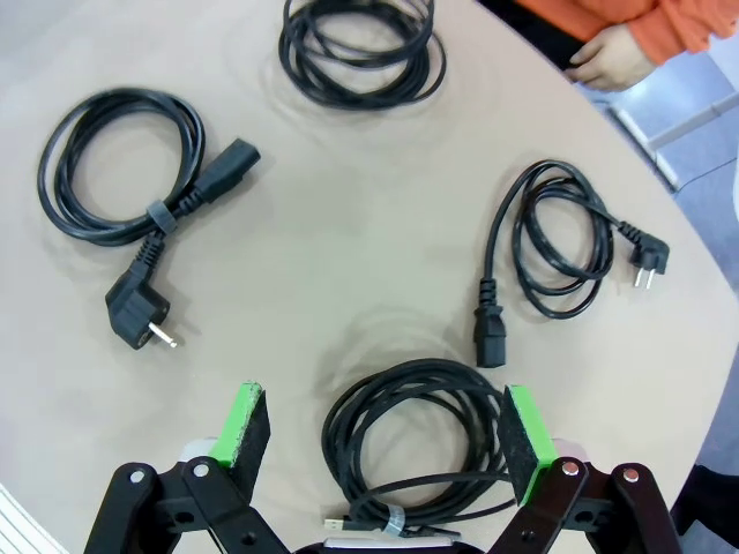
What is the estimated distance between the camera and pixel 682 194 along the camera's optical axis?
4.950ft

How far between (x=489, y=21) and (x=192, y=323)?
1.224 ft

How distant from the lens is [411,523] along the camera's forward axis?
0.253 m

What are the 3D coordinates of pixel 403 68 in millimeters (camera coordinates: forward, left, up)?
(314, -26, 177)

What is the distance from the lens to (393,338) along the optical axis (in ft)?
0.932

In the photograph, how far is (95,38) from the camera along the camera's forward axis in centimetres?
26.5

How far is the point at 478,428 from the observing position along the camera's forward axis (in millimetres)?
280

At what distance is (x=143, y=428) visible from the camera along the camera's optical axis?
243mm

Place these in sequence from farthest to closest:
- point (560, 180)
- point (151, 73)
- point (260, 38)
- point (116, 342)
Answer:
point (560, 180) > point (260, 38) > point (151, 73) > point (116, 342)

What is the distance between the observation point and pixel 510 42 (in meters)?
0.344

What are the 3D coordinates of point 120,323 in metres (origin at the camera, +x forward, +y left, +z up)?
(0.220, 0.148, -0.023)

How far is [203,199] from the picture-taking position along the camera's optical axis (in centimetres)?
25.2

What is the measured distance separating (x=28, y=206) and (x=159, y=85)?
0.455ft

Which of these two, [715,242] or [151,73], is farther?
[715,242]

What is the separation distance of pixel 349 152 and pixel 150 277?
0.538 feet

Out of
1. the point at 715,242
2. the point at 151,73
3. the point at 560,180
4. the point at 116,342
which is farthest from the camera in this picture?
the point at 715,242

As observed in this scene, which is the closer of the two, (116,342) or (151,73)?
(116,342)

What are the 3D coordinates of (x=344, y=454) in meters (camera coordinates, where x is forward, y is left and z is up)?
(0.251, 0.017, -0.106)

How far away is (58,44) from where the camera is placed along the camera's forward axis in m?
0.257

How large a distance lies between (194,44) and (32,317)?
245mm

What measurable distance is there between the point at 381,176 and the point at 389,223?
36mm

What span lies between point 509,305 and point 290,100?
224 mm

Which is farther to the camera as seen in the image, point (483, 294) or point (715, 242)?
point (715, 242)
